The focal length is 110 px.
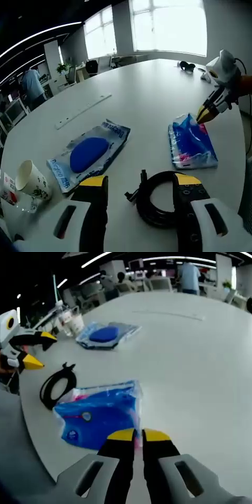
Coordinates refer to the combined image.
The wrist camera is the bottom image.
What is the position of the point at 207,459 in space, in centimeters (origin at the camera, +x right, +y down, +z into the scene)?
(10.0, 10.5, 8.3)

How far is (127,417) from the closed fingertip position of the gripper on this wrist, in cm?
2.8

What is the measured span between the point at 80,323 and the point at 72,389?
0.281 metres

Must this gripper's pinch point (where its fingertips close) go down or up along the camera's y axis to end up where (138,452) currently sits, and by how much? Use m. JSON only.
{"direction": "down", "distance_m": 0.039}

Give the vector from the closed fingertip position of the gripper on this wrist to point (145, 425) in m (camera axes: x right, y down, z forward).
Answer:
(0.002, 0.008, 0.016)

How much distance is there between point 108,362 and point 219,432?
245 mm

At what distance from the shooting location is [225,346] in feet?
0.607

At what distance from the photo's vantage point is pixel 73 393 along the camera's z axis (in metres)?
0.198

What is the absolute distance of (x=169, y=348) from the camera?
22.2 cm

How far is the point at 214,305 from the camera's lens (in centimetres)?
38.1

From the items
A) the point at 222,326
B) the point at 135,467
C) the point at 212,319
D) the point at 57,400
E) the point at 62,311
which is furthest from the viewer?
the point at 62,311

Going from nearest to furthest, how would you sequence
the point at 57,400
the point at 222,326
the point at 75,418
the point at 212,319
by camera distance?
the point at 75,418
the point at 57,400
the point at 222,326
the point at 212,319

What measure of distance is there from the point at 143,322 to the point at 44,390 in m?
0.356

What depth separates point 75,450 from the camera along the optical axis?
0.449 feet

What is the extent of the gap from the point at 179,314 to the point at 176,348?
0.226 m

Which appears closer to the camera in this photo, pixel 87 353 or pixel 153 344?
pixel 153 344

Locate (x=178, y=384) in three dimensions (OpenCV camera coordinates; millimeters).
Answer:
(84, 11, 164)

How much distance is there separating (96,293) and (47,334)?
4468 mm

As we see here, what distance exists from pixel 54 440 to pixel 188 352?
32.5cm

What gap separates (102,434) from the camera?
0.445 ft

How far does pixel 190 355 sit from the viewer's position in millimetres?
195

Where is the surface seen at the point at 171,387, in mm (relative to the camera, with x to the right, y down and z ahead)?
(71, 14, 165)

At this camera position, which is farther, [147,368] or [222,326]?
[222,326]

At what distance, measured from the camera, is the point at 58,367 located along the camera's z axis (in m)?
0.296

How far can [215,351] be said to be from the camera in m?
0.184

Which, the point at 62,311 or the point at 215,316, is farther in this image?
the point at 62,311

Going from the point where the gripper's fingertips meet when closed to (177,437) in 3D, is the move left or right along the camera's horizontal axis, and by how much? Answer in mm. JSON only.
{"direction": "right", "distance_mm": 42}
